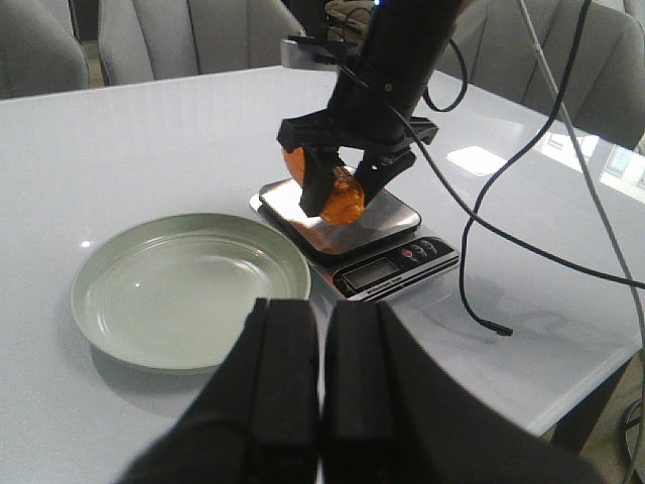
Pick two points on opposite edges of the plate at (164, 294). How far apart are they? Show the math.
Physical size ~ 18.9 cm
Opposite edges: (101, 349), (264, 225)
Size in the image = sqrt((264 - 101)**2 + (349 - 225)**2) = 205 px
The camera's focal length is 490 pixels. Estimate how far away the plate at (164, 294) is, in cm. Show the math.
Distance from the camera = focal length * physical size / size in the image = 490 * 18.9 / 205 = 45.2 cm
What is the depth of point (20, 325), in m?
0.402
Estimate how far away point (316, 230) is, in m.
0.486
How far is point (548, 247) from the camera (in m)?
0.569
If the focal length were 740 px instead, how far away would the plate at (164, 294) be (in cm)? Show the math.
Distance from the camera = focal length * physical size / size in the image = 740 * 18.9 / 205 = 68.2 cm
